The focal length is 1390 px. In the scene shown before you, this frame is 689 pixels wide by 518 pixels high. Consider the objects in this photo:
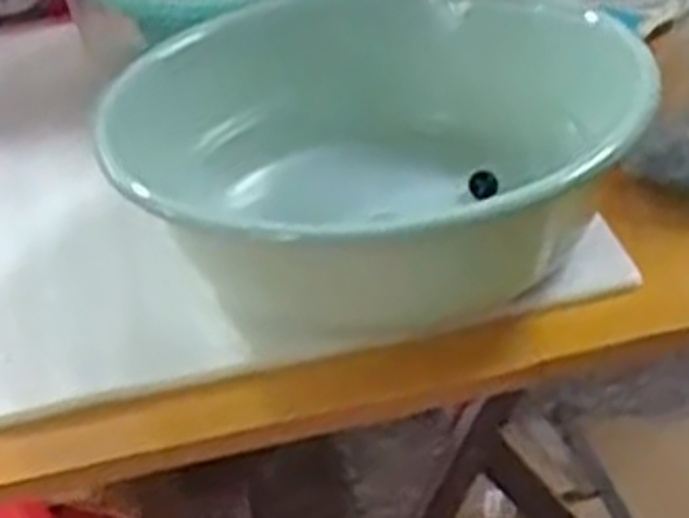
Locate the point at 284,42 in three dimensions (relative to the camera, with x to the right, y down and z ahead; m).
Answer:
(-0.038, -0.138, 0.908)

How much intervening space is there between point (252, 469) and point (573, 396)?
0.357 m

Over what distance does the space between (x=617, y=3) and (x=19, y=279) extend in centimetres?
56.3

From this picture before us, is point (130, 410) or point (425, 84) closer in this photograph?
point (130, 410)

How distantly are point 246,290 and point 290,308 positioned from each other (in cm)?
2.6

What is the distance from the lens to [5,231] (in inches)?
34.54

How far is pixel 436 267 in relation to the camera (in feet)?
2.473

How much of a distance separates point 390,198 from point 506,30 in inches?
5.15

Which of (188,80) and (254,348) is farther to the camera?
(188,80)

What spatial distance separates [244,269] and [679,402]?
88.8cm

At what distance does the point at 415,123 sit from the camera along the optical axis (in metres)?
0.893

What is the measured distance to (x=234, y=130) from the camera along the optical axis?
0.881 m

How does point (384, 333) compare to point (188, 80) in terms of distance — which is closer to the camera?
point (384, 333)

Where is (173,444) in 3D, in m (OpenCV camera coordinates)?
(-0.086, 0.094, 0.706)

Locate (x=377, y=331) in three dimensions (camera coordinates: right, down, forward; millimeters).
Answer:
(18, 40, 757)

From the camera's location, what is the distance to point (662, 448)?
142.5 centimetres

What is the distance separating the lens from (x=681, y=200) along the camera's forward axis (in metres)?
0.848

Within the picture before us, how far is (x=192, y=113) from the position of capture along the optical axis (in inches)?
33.90

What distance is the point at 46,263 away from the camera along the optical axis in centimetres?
82.4

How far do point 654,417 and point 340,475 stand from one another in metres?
0.346

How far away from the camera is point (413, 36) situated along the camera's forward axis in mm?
899
